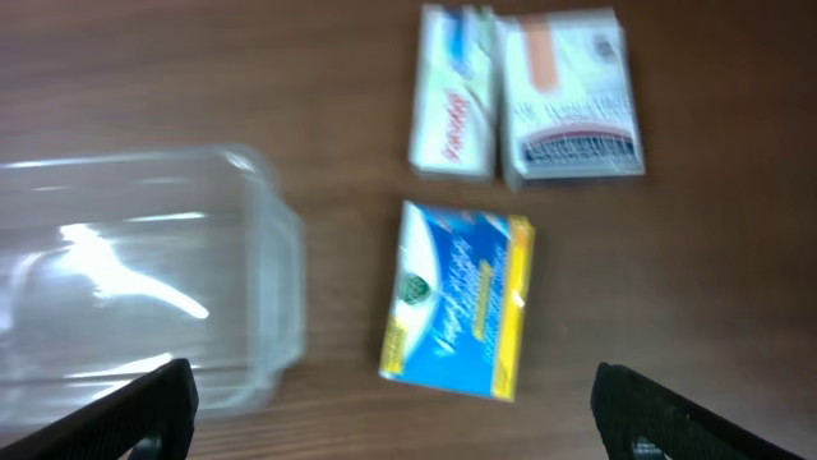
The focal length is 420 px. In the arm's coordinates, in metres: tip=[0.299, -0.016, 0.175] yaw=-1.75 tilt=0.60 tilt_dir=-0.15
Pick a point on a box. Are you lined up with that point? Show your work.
Box: at (452, 344)
Where the gripper would land, going straight down: (410, 329)
Error right in the picture ≈ 0.026 m
Error up in the picture ≈ -0.009 m
Picture right, in the arm's axes = (cos(yaw), sin(yaw)) = (cos(-1.75), sin(-1.75)) = (-0.178, -0.984)
Picture up, in the arm's axes = (-sin(yaw), cos(yaw)) = (0.984, -0.178)
Move = error right × picture right + error up × picture up = 0.026 × (-0.178, -0.984) + (-0.009) × (0.984, -0.178) = (-0.013, -0.024) m
New position = tip + move = (0.299, -0.016) + (-0.013, -0.024) = (0.286, -0.040) m
Distance to move = √((-0.013)² + (-0.024)²) = 0.027 m
Lined up (within 0.02 m)? 0.027 ≥ 0.02, so no
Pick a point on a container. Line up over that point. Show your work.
Container: at (151, 248)
Where the gripper would land, going straight down: (410, 329)
Error right in the picture ≈ -0.190 m
Error up in the picture ≈ 0.053 m
Picture right, in the arm's axes = (cos(yaw), sin(yaw)) = (cos(-1.75), sin(-1.75)) = (-0.178, -0.984)
Picture up, in the arm's axes = (-sin(yaw), cos(yaw)) = (0.984, -0.178)
Move = error right × picture right + error up × picture up = -0.190 × (-0.178, -0.984) + 0.053 × (0.984, -0.178) = (0.086, 0.178) m
New position = tip + move = (0.299, -0.016) + (0.086, 0.178) = (0.385, 0.162) m
Distance to move = √(0.086² + 0.178²) = 0.198 m
Lined up already (within 0.02 m)? 0.198 ≥ 0.02, so no
